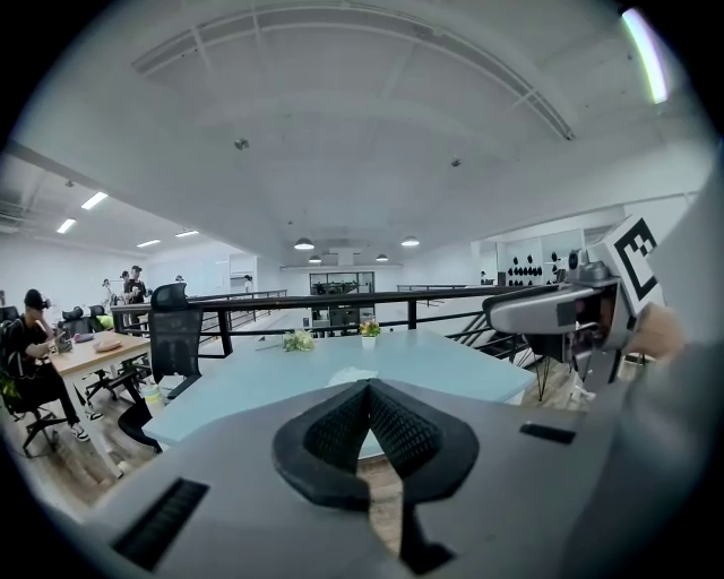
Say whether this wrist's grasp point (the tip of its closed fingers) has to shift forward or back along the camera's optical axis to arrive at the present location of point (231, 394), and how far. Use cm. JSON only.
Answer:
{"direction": "forward", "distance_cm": 29.9}

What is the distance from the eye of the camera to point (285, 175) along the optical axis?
2971 mm

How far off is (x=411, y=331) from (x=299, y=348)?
705 mm

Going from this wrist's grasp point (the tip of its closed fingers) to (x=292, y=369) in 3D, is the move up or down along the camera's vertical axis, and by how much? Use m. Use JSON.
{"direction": "down", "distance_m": 0.251}

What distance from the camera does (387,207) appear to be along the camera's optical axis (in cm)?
447.7

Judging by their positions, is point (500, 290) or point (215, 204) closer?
point (500, 290)

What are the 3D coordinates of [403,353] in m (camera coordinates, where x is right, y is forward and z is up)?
(0.177, 0.753, -0.282)

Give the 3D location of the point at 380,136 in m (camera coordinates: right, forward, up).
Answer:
(0.258, 2.207, 2.559)

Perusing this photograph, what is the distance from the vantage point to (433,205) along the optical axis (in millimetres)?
4244

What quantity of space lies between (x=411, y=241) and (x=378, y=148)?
268.4cm

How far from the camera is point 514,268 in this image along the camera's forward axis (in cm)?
415.5

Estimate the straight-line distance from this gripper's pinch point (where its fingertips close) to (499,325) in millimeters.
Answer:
139

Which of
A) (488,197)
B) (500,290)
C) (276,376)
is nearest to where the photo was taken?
(276,376)

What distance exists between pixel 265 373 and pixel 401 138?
346.2 cm

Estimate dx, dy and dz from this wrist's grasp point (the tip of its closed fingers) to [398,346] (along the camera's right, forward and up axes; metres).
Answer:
(0.167, 0.738, -0.226)

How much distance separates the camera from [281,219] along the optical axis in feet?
15.43

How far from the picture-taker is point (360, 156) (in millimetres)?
2672

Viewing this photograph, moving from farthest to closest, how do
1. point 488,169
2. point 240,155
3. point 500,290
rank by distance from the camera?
point 488,169, point 240,155, point 500,290

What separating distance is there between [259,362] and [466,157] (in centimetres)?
407.0

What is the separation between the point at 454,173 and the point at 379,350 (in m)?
3.94

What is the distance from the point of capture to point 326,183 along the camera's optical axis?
11.167 ft

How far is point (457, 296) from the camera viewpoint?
1333 millimetres

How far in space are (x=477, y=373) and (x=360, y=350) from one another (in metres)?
0.53

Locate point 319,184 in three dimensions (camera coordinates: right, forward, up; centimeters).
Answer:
(-102.2, 341.5, 243.5)

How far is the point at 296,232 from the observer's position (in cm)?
565.3

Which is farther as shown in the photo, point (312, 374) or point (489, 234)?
point (489, 234)

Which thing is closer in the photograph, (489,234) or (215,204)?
(215,204)
